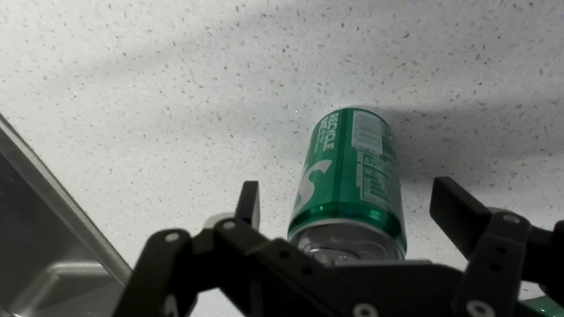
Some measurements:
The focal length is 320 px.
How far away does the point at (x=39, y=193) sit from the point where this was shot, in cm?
34.0 cm.
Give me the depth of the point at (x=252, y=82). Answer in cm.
21.9 cm.
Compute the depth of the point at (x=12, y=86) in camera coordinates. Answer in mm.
266 mm.
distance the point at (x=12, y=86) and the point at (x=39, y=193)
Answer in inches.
4.9 in.
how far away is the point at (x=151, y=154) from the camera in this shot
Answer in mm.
277 mm.
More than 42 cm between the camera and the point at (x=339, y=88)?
No.
